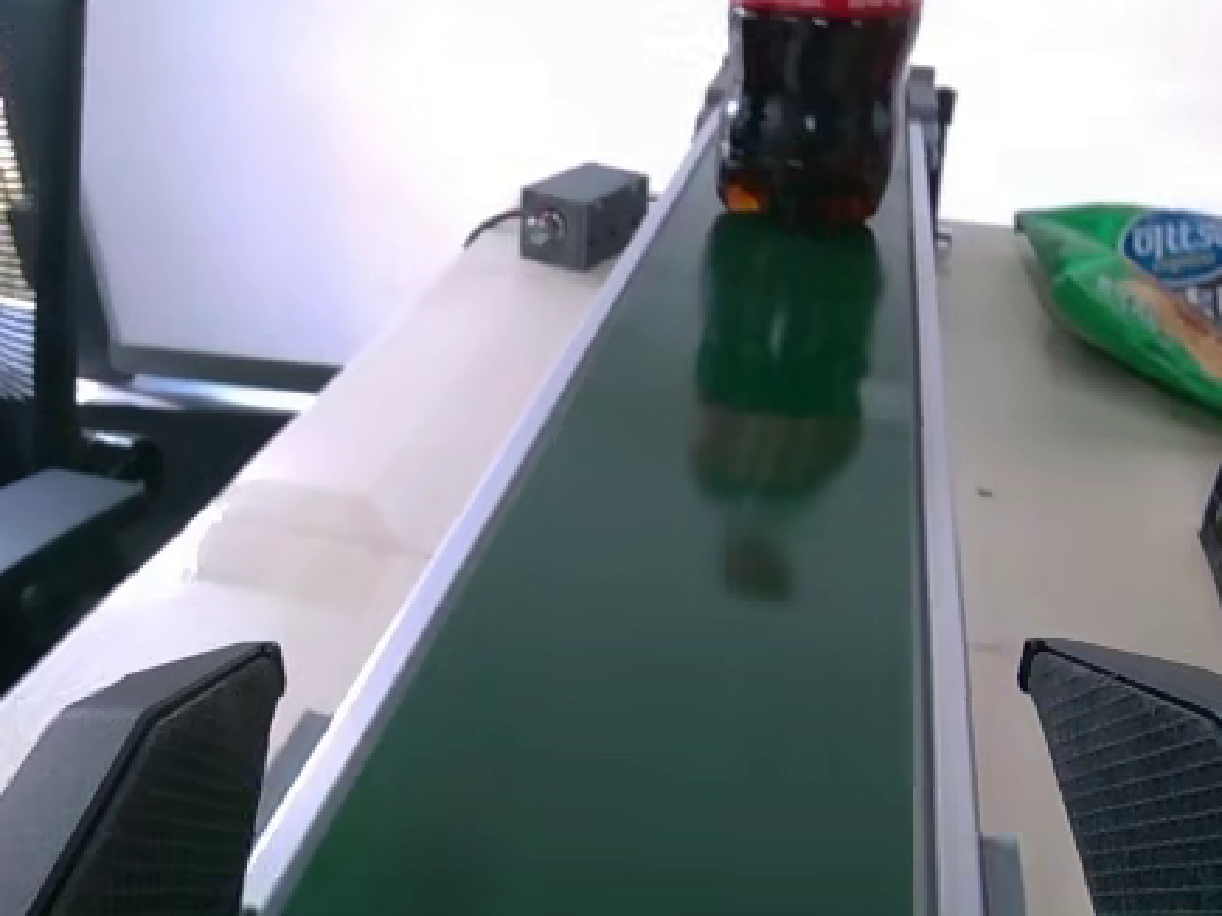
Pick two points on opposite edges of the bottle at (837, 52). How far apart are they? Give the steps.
True size ~ 5.3 cm
Opposite edges: (735, 45), (906, 58)
Apparent size = sqrt((906 - 735)**2 + (58 - 45)**2) = 171 px
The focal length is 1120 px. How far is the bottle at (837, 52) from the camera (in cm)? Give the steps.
Distance = focal length * true size / apparent size = 1120 * 5.3 / 171 = 34.7 cm
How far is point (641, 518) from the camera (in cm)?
21.2
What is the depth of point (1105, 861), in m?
0.090
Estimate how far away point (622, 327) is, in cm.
29.1
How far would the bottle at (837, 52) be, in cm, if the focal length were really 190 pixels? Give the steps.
Distance = focal length * true size / apparent size = 190 * 5.3 / 171 = 5.9 cm
